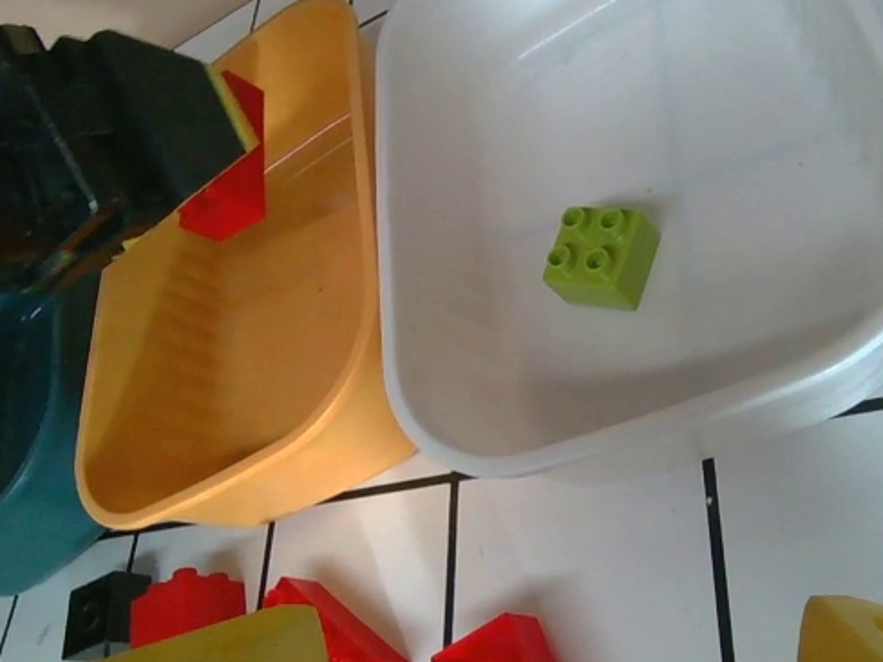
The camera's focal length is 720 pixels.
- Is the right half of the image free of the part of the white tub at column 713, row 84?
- no
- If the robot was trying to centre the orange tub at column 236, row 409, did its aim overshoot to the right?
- yes
